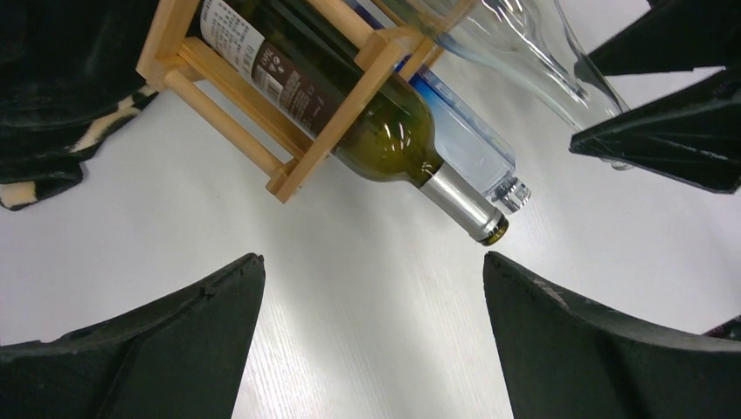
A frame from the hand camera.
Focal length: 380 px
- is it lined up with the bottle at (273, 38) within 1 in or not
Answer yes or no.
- no
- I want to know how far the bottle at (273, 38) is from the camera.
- around 9.4 in
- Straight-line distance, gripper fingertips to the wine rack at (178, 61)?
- around 7.9 in
